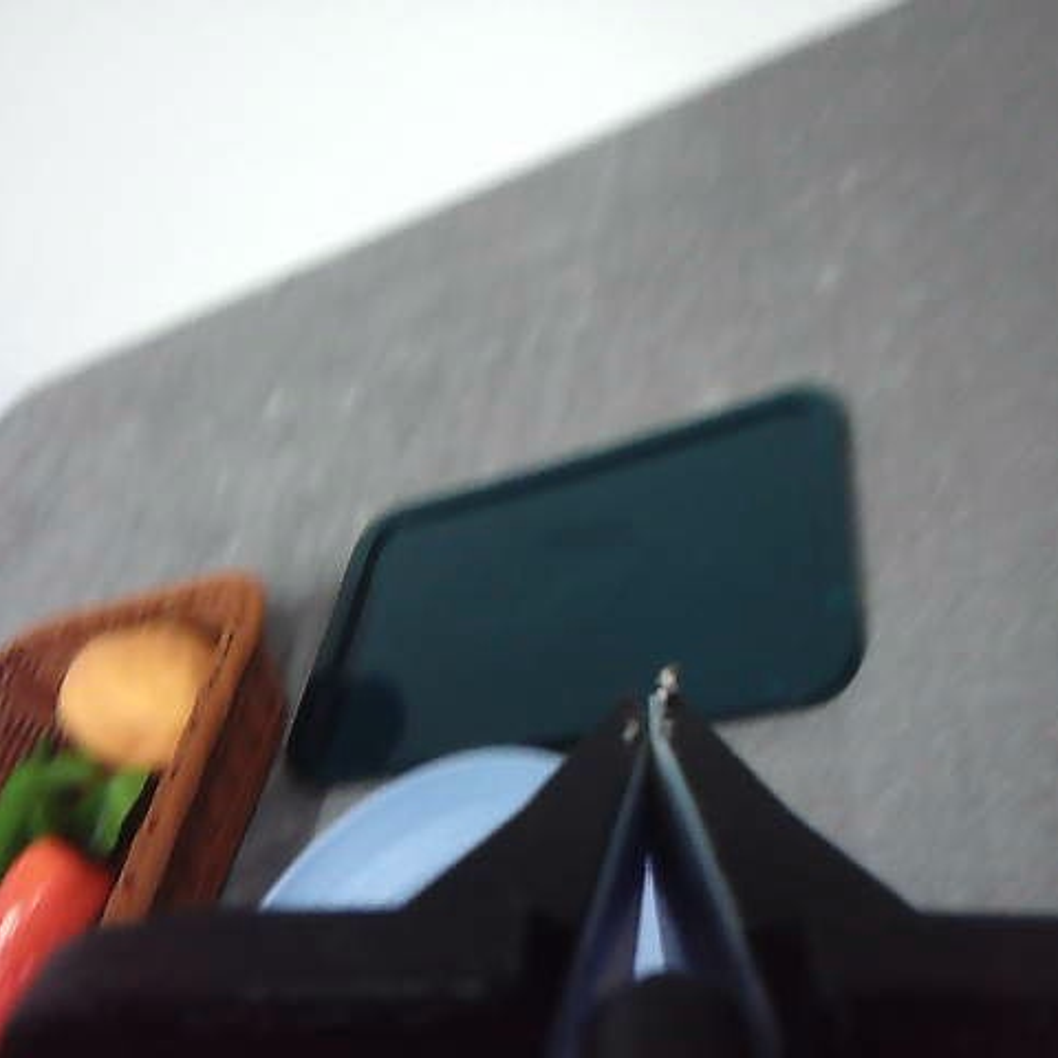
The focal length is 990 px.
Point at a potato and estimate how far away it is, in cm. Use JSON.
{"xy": [133, 695], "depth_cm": 42.6}
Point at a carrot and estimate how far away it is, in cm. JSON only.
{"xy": [14, 946], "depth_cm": 38.9}
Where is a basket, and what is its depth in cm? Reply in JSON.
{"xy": [210, 776], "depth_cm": 40.9}
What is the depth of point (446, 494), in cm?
52.6
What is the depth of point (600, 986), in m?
0.087
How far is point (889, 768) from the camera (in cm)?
32.4
